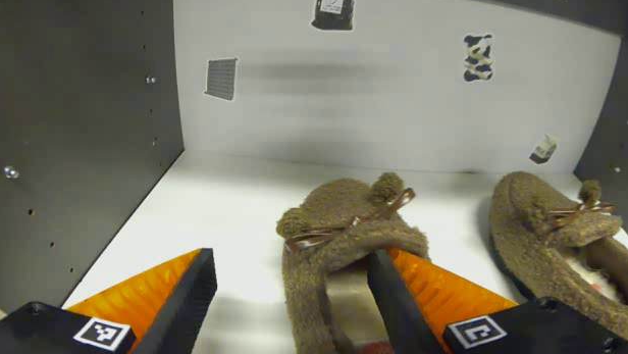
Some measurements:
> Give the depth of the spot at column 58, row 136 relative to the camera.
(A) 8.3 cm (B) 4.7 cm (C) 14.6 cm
C
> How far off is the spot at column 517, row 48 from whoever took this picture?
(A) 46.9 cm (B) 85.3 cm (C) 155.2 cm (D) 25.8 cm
D
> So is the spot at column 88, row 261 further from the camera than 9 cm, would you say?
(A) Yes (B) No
A
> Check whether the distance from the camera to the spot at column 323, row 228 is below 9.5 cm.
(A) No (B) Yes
A
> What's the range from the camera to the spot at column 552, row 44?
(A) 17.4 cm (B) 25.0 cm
B
